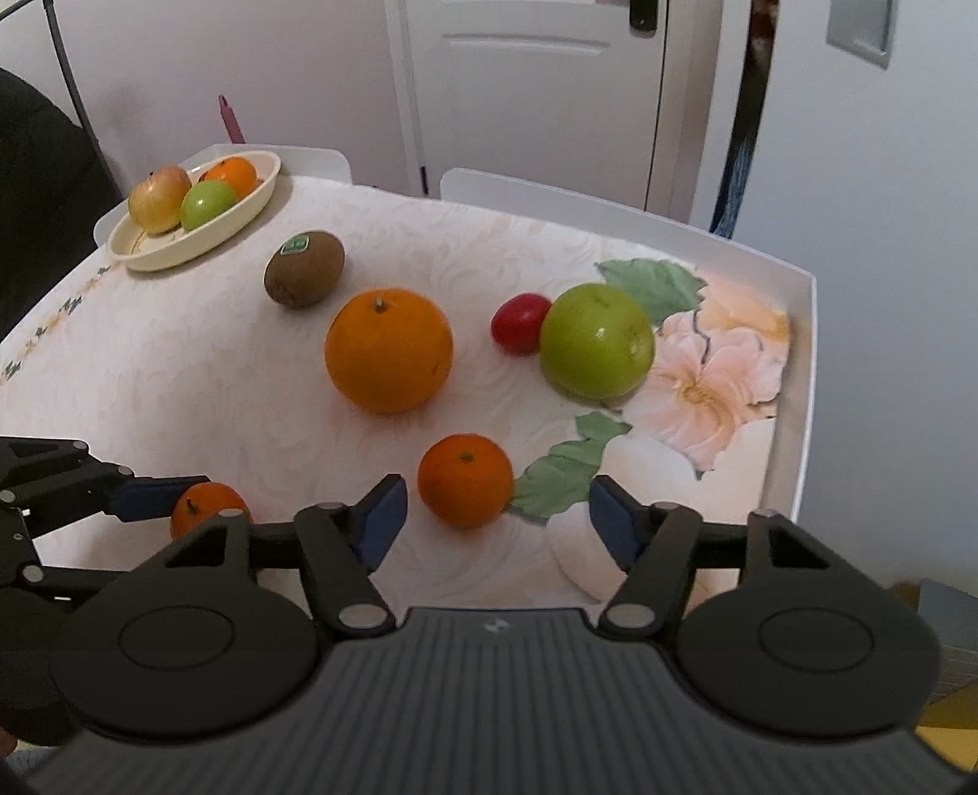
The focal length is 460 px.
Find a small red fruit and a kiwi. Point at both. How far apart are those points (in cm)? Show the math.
Small red fruit: pixel (518, 321), depth ~ 22.5 cm
Kiwi: pixel (303, 269), depth ~ 25.1 cm
Offset across the image ~ 13.1 cm
Depth offset = 25.1 - 22.5 = 2.6 cm
Distance = sqrt(offset across the image**2 + depth offset**2) = sqrt(13.1**2 + 2.6**2) = 13.4 cm
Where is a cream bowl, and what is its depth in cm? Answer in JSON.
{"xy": [183, 257], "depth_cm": 31.1}
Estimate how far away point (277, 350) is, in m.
0.249
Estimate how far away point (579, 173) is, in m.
1.167
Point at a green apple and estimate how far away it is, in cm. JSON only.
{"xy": [596, 340], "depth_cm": 18.9}
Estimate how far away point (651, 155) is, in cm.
101.4
